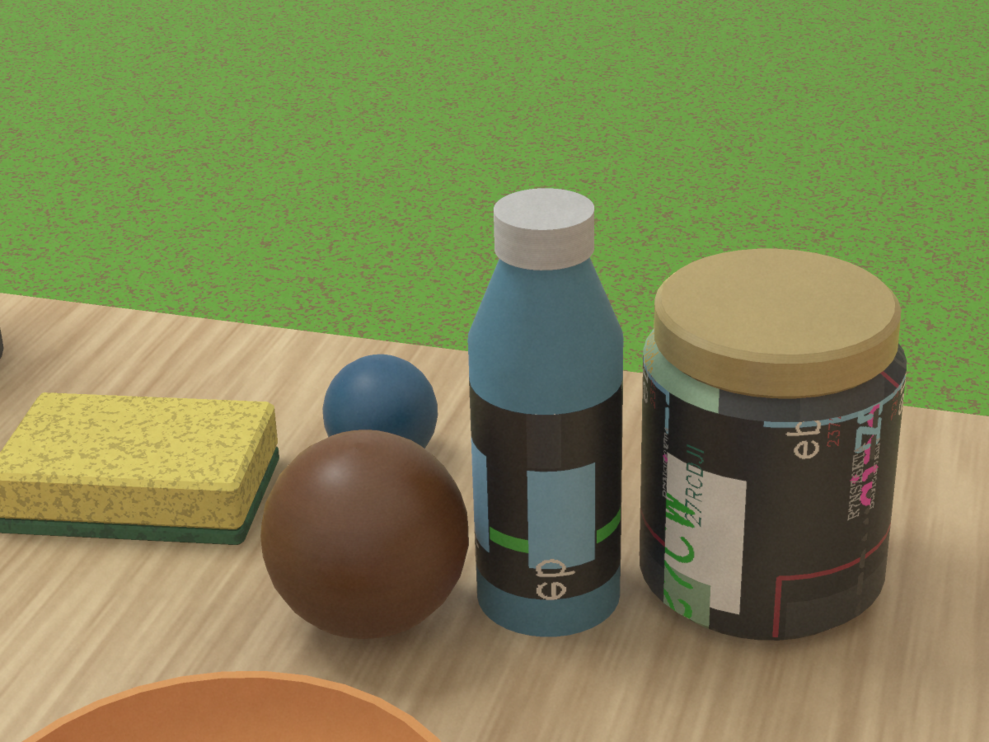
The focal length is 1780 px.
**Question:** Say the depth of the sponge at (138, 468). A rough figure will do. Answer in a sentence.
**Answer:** Its depth is about 0.62 m.

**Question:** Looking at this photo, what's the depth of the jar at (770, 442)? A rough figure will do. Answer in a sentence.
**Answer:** It's roughly 0.53 m from the lens.

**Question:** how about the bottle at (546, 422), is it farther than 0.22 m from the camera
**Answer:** yes

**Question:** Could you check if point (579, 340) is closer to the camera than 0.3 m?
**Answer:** no

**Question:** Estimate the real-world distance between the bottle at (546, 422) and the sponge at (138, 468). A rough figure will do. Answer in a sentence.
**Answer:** My estimate is 0.17 m.

